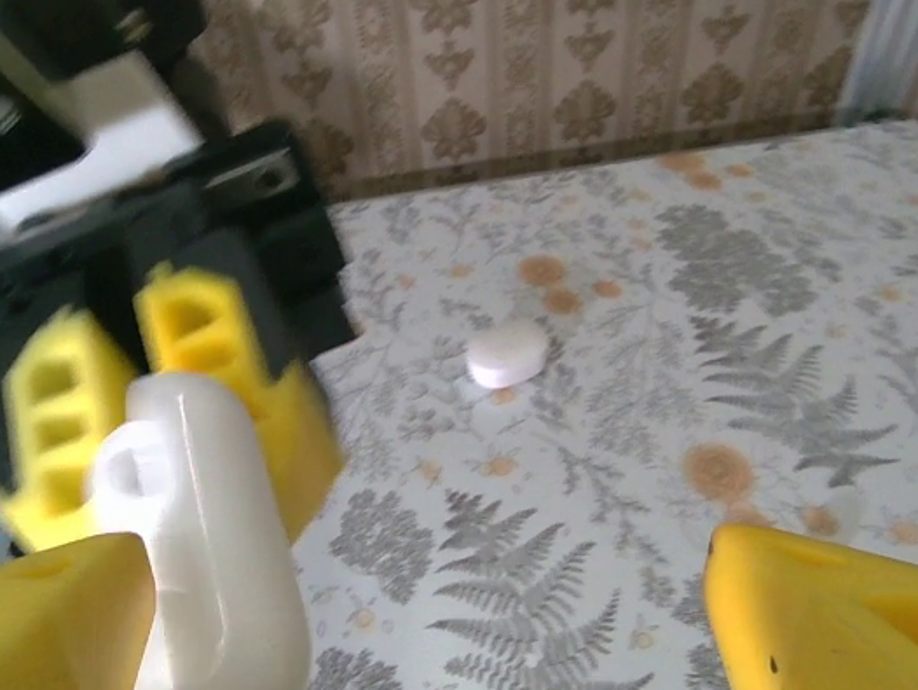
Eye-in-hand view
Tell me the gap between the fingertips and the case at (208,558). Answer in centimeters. 3.3
